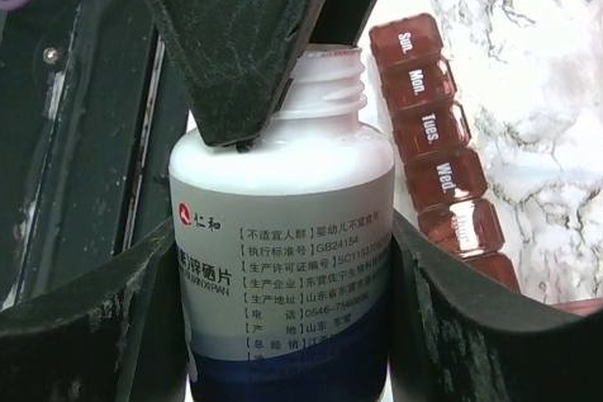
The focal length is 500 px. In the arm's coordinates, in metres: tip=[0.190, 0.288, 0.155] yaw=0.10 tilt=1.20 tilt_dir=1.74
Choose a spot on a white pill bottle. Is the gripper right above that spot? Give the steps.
White pill bottle: pixel (283, 221)
Where the gripper would land: (289, 219)
Gap right in the image ≈ 0.010 m
Gap up in the image ≈ -0.011 m
Image right, in the arm's axes = (cos(yaw), sin(yaw)) = (cos(0.10), sin(0.10)) = (0.995, 0.100)
Image up, in the arm's axes = (-sin(yaw), cos(yaw)) = (-0.100, 0.995)
Move = gap right × image right + gap up × image up = 0.010 × (0.995, 0.100) + (-0.011) × (-0.100, 0.995) = (0.011, -0.010) m
New position = tip + move = (0.190, 0.288) + (0.011, -0.010) = (0.201, 0.278) m
Length of the move = √(0.011² + (-0.010)²) = 0.015 m
Lined up (within 0.02 m)? 0.015 < 0.02, so yes
